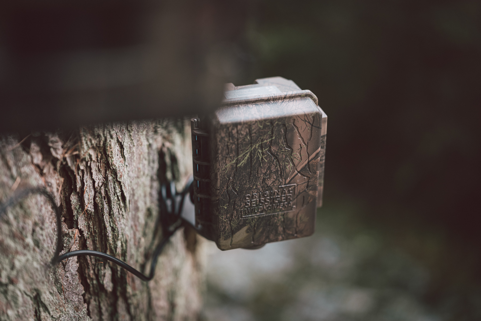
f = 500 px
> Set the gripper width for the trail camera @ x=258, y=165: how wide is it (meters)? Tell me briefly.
Something like 0.112 meters.
